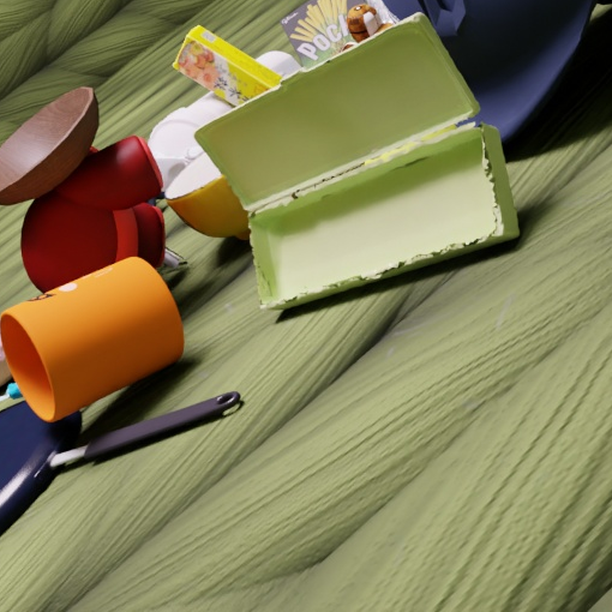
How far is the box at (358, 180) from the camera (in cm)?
65.0
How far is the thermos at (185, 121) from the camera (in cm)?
109.2
